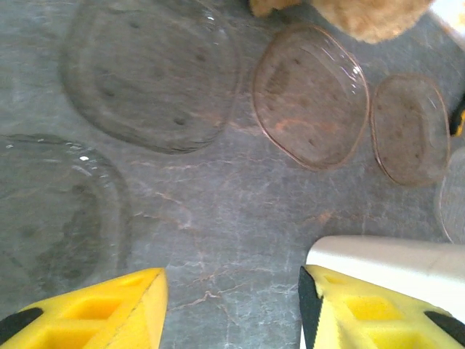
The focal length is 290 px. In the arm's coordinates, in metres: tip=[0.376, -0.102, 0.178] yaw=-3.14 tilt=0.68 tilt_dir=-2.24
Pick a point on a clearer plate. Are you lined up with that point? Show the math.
Clearer plate: pixel (310, 92)
Going straight down, the gripper lands at: (147, 228)
Gap right in the picture ≈ 0.174 m
Gap up in the picture ≈ 0.141 m
Picture right, in the arm's axes = (cos(yaw), sin(yaw)) = (cos(-3.14), sin(-3.14)) = (-1.000, -0.002)
Picture up, in the arm's axes = (-sin(yaw), cos(yaw)) = (0.002, -1.000)
Move = gap right × picture right + gap up × picture up = 0.174 × (-1.000, -0.002) + 0.141 × (0.002, -1.000) = (-0.174, -0.141) m
Target = tip + move = (0.376, -0.102) + (-0.174, -0.141) = (0.202, -0.243) m
Distance to move = √((-0.174)² + (-0.141)²) = 0.224 m
Lined up (within 0.02 m)? 0.224 ≥ 0.02, so no
